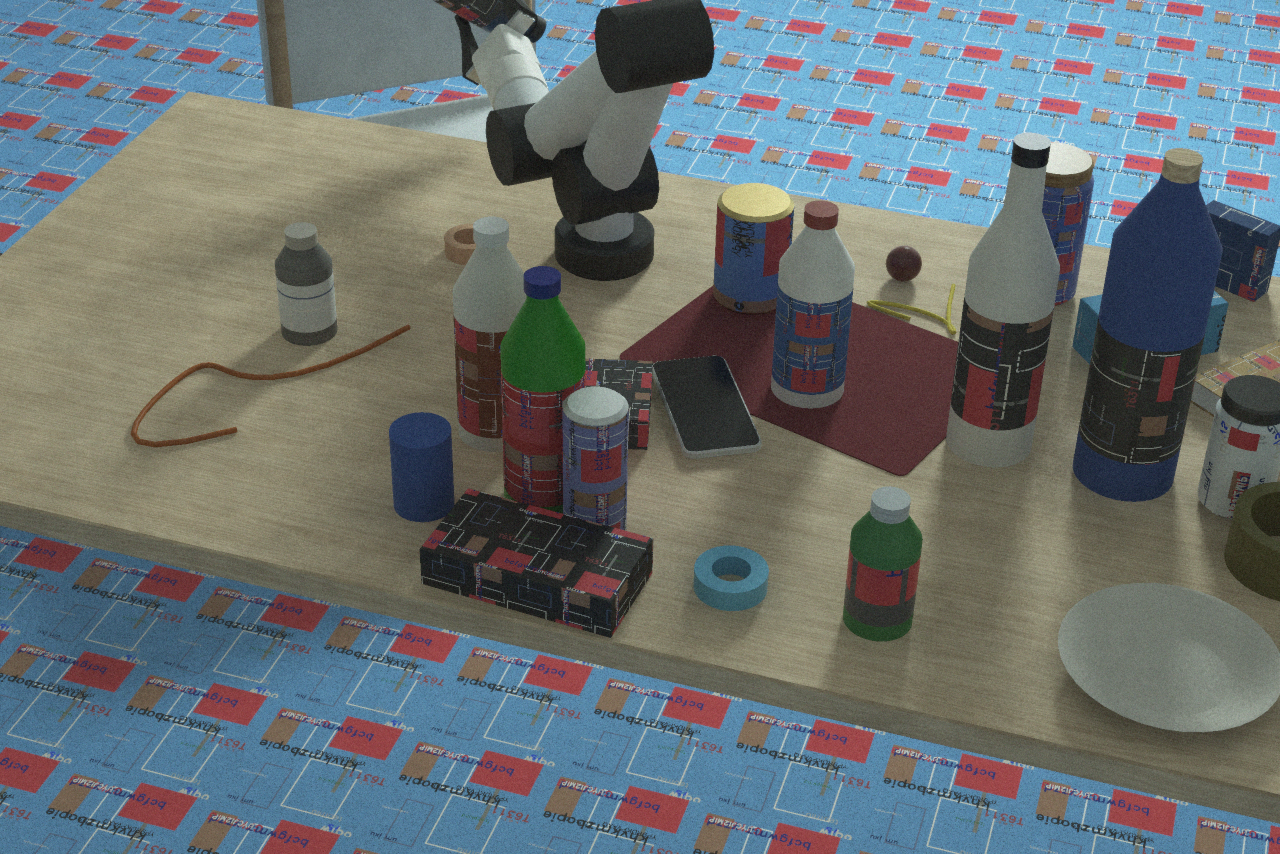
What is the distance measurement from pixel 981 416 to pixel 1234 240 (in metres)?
0.42

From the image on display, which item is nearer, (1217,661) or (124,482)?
(1217,661)

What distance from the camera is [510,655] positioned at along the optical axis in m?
2.79

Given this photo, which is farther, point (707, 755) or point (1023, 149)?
point (707, 755)

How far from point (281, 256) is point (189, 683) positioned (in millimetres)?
1009

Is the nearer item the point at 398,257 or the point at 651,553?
the point at 651,553

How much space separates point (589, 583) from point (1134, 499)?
497 mm

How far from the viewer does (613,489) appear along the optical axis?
165.7 centimetres

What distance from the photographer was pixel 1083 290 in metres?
2.04

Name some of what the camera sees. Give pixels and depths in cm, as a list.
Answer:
- plate (1170, 657): 159.1 cm
- phone (705, 407): 184.7 cm

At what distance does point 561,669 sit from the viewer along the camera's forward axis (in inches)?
108.98

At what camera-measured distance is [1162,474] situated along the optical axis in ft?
5.74

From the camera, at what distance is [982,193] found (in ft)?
12.73

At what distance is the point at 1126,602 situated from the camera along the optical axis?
162.6 cm

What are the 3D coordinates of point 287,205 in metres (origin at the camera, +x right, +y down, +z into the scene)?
(-0.373, -0.234, 2.155)

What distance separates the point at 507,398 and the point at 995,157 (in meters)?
2.52

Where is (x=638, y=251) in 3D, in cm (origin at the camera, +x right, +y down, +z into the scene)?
(-0.2, -17.5, 203.3)

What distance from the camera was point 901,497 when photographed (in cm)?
155.9
